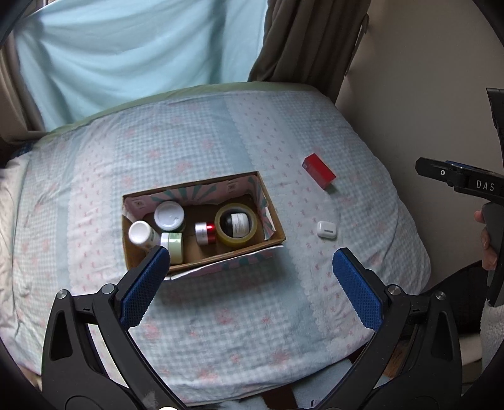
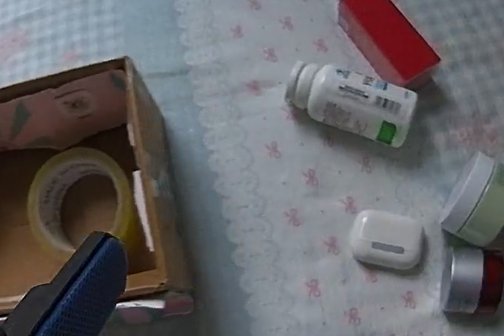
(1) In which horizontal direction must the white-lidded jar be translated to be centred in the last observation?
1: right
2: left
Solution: 2
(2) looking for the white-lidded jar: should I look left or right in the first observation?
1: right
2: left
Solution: 2
